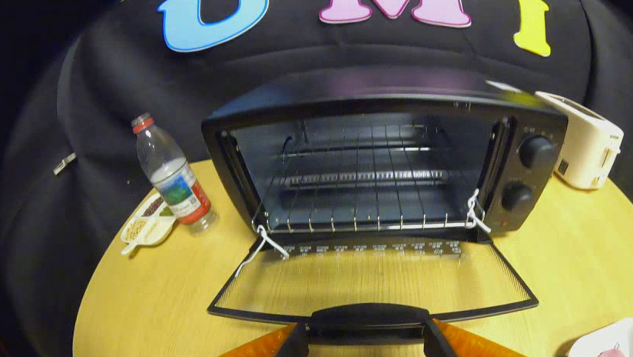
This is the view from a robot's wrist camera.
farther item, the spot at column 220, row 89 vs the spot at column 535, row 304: The spot at column 220, row 89.
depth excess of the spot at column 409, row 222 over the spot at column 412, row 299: 4.4 cm.
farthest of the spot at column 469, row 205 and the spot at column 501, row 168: The spot at column 469, row 205.
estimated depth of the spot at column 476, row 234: 22.4 cm.
